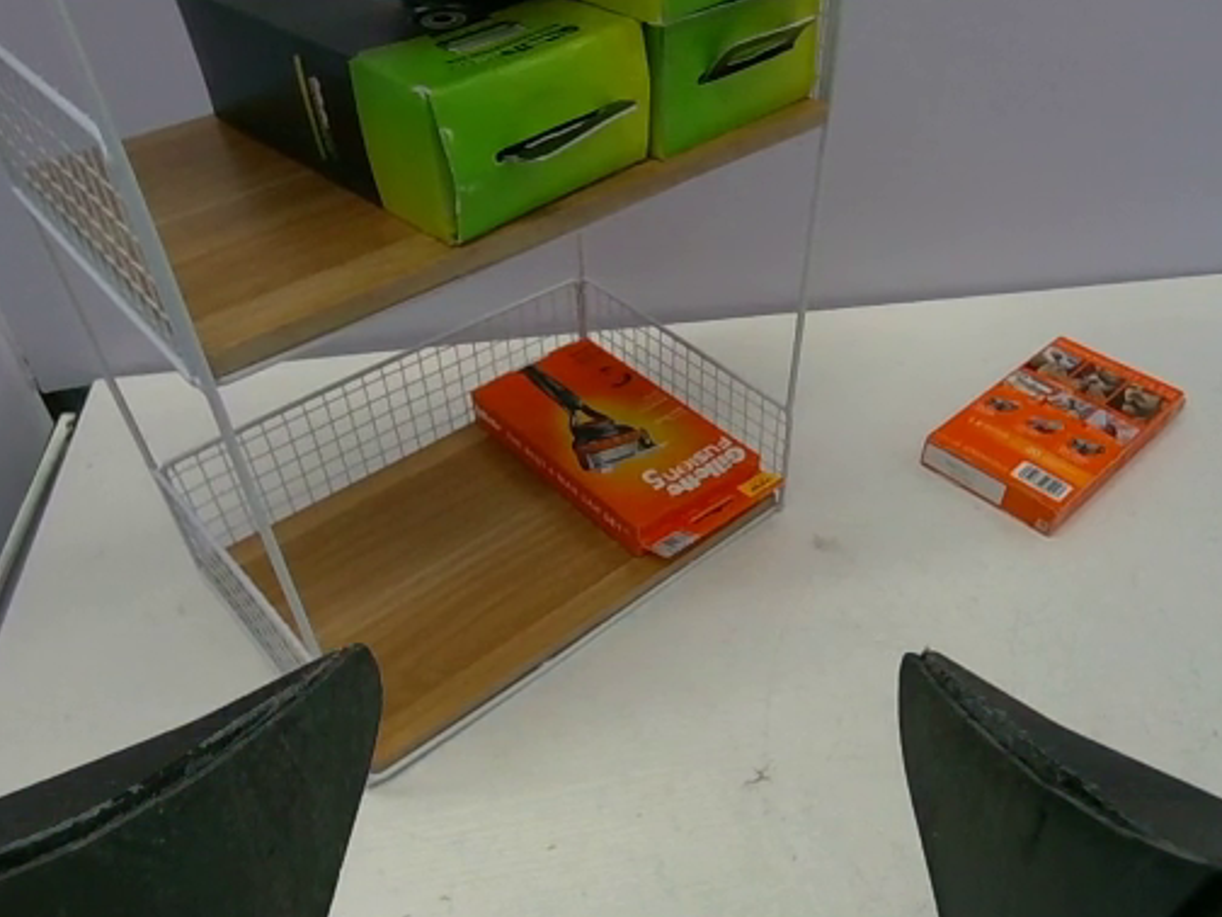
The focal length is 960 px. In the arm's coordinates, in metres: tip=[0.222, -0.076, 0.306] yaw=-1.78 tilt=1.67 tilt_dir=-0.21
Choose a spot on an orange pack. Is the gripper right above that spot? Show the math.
Orange pack: at (638, 459)
Going straight down, the gripper lands: below the image
Gap right in the image: about -0.016 m
Gap up in the image: about 0.358 m
Image right, in the arm's axes = (cos(yaw), sin(yaw)) = (cos(-1.78), sin(-1.78)) = (-0.208, -0.978)
Image up, in the arm's axes = (-sin(yaw), cos(yaw)) = (0.978, -0.208)
Move = gap right * image right + gap up * image up = -0.016 * (-0.208, -0.978) + 0.358 * (0.978, -0.208) = (0.353, -0.059) m
New position = tip + move = (0.222, -0.076) + (0.353, -0.059) = (0.575, -0.135) m
Length of the move = sqrt(0.353^2 + (-0.059)^2) = 0.358 m
Lined up (within 0.02 m)? 0.358 >= 0.02, so no
